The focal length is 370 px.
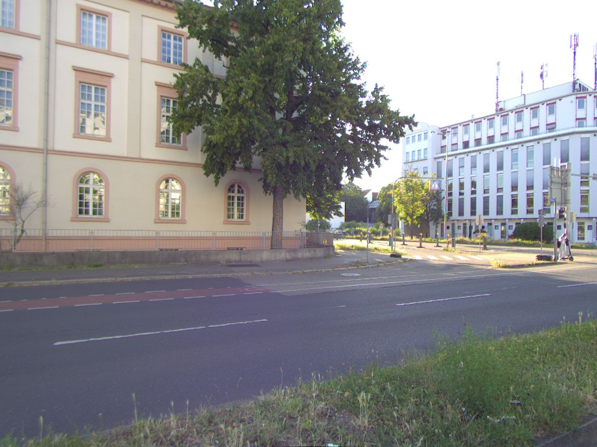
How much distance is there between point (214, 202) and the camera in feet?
67.6

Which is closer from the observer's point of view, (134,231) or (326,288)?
(326,288)

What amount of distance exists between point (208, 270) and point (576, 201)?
57.4 m

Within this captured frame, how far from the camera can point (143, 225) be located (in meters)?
19.1

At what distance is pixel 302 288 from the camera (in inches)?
375

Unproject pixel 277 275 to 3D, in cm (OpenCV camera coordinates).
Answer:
(-74, 178, 1319)

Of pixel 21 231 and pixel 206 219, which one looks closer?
pixel 21 231

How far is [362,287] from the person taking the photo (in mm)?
9970

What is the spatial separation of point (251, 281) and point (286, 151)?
629cm

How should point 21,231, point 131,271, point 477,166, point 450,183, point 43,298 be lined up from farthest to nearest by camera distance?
point 450,183, point 477,166, point 21,231, point 131,271, point 43,298

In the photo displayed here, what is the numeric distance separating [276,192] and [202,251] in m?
5.02

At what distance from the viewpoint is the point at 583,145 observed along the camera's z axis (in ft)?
166

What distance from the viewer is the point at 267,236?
2196 centimetres

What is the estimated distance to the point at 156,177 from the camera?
759 inches

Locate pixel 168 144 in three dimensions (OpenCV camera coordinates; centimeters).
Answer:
(-677, -398, 1962)

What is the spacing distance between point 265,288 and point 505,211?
60.6 m

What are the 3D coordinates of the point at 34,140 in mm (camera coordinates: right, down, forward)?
(-11804, -3563, 17227)

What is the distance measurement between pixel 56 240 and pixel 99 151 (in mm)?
4385

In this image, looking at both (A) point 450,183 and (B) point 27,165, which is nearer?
(B) point 27,165

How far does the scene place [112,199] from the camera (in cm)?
1845

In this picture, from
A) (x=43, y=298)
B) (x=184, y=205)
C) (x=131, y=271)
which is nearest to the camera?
(x=43, y=298)

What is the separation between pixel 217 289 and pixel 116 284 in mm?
3237

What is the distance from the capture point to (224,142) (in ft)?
48.0
